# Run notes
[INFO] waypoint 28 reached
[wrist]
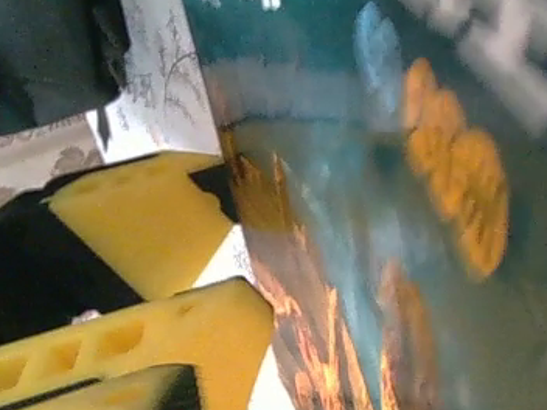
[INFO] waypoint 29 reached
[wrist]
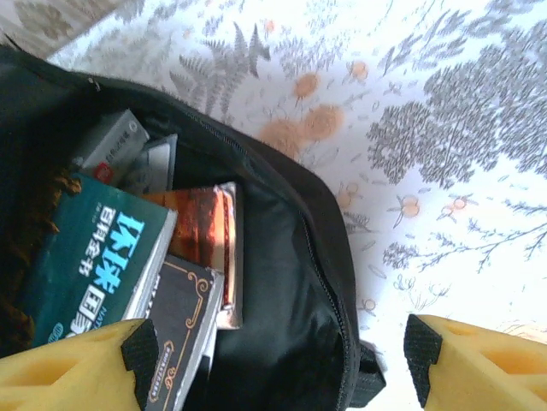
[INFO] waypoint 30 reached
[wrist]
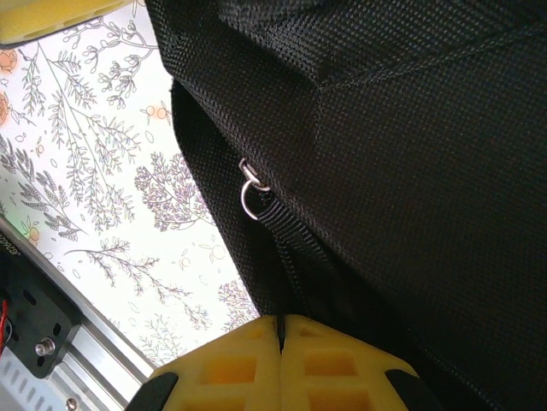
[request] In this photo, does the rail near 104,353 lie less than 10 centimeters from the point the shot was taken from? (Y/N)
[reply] N
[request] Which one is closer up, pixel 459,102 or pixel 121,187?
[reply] The nearer one is pixel 459,102.
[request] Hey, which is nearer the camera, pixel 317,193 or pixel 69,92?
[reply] Pretty sure it's pixel 317,193.
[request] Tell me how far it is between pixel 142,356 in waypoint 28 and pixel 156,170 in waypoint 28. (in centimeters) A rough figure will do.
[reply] roughly 9 centimeters
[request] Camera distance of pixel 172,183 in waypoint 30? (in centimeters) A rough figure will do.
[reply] Approximately 22 centimeters.
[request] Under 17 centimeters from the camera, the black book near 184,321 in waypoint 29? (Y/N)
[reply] N
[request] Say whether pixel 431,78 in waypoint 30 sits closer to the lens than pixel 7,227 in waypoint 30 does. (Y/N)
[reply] Y
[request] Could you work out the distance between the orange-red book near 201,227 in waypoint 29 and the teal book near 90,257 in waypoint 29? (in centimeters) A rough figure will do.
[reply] I get 8 centimeters.
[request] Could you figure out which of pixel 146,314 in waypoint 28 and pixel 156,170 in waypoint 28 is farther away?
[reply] I think pixel 156,170 in waypoint 28.
